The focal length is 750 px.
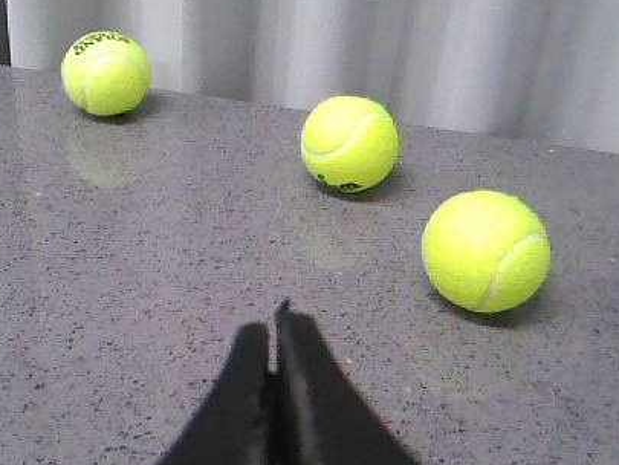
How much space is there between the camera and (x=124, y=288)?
0.42 m

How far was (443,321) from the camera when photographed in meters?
0.42

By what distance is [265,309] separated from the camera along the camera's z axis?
0.41 m

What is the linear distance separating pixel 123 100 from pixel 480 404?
0.35 m

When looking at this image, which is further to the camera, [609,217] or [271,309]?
[609,217]

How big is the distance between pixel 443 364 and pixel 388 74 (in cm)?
33.4

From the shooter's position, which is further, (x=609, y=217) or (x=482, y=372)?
(x=609, y=217)

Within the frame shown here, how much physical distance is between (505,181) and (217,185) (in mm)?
217

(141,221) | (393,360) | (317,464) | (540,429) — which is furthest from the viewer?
(141,221)

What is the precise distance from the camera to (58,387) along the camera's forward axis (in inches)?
13.83

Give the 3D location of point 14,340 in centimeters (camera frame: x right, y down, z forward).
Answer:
(-14.6, 5.3, 37.3)

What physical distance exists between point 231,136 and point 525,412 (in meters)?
0.31

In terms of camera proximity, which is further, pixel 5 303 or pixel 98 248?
pixel 98 248

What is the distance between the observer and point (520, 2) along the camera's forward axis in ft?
1.95

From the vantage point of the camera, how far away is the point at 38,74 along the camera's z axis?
0.65 m

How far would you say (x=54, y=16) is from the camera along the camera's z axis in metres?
0.65

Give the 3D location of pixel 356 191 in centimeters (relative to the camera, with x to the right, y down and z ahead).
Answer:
(3.3, -2.9, 53.4)

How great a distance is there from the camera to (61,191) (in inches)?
19.35

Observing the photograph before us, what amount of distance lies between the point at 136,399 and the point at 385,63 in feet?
1.32

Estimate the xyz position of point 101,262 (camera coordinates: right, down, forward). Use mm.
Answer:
(-120, 17, 433)

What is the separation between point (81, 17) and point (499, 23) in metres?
0.36

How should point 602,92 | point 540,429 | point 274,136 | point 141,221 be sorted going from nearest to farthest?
point 540,429 → point 141,221 → point 274,136 → point 602,92

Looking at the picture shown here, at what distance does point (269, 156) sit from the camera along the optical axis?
56.8 centimetres
